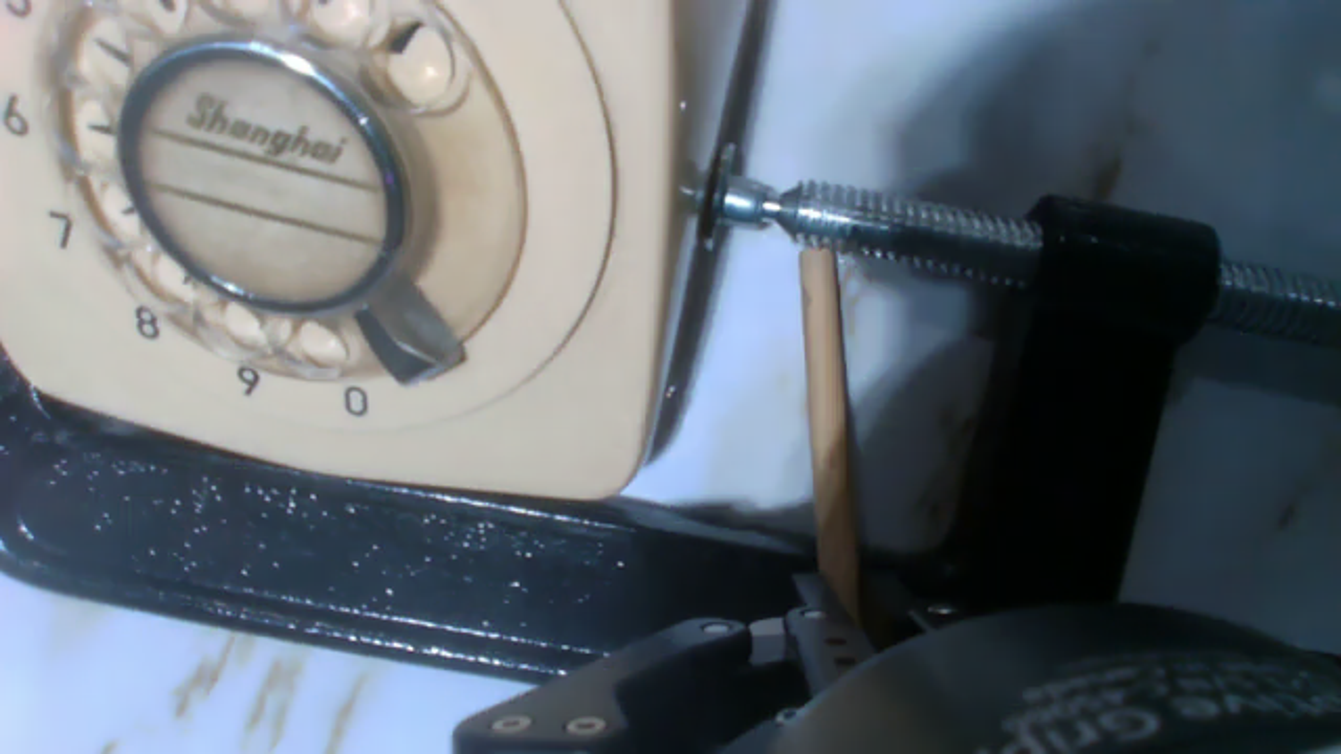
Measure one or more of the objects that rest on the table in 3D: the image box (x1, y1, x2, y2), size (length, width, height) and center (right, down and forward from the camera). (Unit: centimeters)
- black metal clamp: [947, 197, 1222, 609]; [9.5, 3.9, 2.8]; [9.5, 1.0, 22.3] cm

